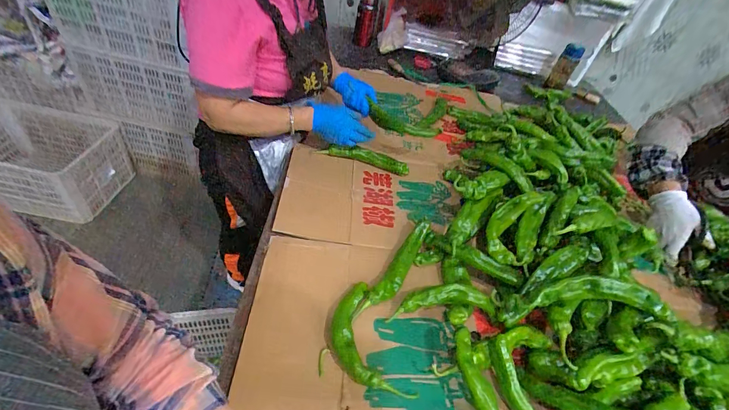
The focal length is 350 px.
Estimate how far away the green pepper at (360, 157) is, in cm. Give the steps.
Edge pixels: (322, 149), (408, 174)
Physical span ≈ 22.5 cm
Apparent span = √((408 − 322)² + (174 − 149)²) = 90 px
Depth = focal length × physical span ÷ apparent span = 350 × 22.5 ÷ 90 = 87.5 cm
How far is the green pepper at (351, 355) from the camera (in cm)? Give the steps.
Edge pixels: (359, 281), (410, 398)
Physical span ≈ 19.3 cm
Apparent span = √((410 − 359)² + (398 − 281)²) = 128 px
Depth = focal length × physical span ÷ apparent span = 350 × 19.3 ÷ 128 = 52.8 cm
